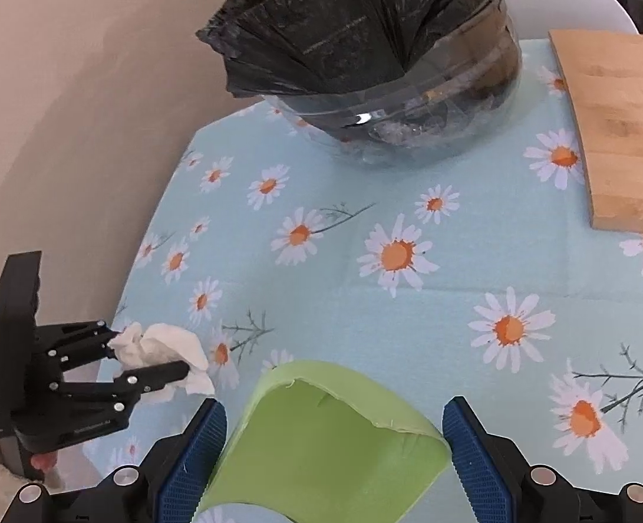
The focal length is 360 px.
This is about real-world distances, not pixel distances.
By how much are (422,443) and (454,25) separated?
0.710 ft

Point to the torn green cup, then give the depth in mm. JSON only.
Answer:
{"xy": [331, 461], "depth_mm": 119}

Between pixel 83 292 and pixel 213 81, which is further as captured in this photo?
pixel 213 81

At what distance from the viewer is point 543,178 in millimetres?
235

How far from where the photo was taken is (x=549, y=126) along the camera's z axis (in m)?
0.250

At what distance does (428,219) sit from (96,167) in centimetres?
52.9

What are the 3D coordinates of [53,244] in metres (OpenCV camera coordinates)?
(-0.412, -0.042, 0.450)

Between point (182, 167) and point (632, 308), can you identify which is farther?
point (182, 167)

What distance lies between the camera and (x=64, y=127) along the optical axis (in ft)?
1.494

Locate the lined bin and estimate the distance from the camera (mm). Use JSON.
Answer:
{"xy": [378, 37], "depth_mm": 178}

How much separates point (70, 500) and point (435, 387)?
20.8cm

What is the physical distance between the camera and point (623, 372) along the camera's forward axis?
0.151 m

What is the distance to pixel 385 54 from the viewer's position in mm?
189

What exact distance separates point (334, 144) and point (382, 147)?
103mm

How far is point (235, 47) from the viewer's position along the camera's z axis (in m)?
0.205

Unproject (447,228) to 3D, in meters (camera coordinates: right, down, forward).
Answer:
(0.094, -0.027, 0.263)

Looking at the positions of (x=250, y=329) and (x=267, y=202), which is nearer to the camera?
(x=250, y=329)

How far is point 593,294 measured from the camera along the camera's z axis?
182 mm

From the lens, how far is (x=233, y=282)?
1.206 ft
